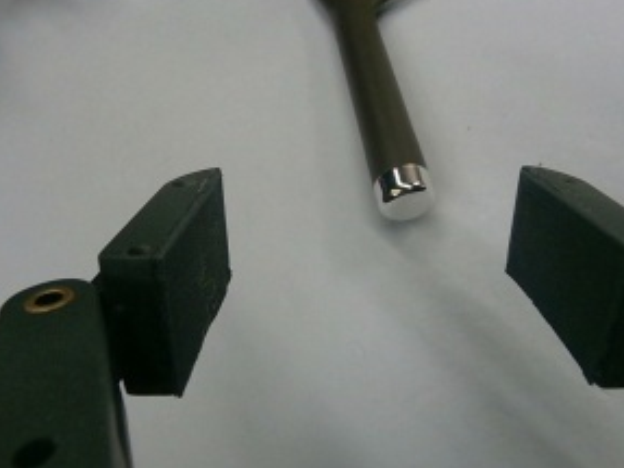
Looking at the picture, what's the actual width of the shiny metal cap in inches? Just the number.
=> 0.7
